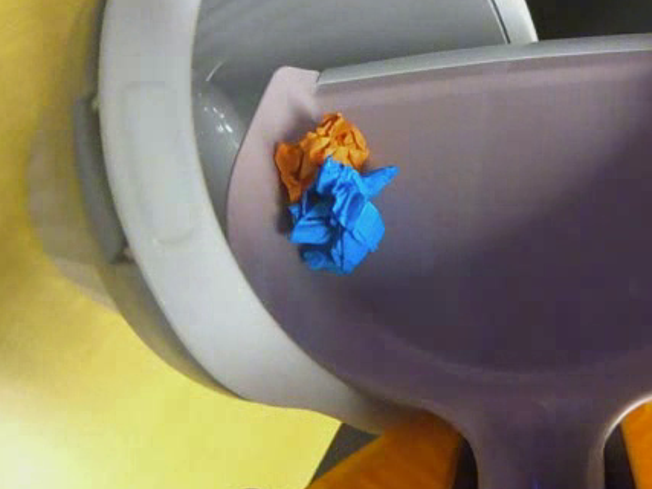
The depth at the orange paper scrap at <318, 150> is 18.9 cm.
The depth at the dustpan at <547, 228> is 15.5 cm.
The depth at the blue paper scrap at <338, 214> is 17.8 cm.
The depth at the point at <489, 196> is 16.8 cm.
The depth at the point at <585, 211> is 14.8 cm.
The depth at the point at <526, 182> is 16.1 cm.
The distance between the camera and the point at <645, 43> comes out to 13.8 cm.
